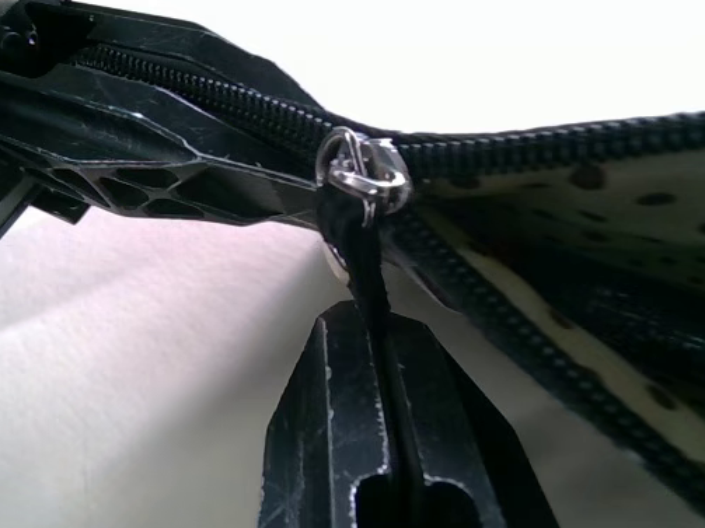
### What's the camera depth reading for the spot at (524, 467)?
6.2 cm

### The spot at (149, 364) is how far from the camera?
15.2 cm

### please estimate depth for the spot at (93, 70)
9.0 cm

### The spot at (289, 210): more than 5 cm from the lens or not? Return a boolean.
true

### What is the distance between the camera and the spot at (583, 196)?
6.8 cm

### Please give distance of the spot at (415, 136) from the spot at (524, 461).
4.0 cm

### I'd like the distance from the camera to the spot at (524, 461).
6.3 cm

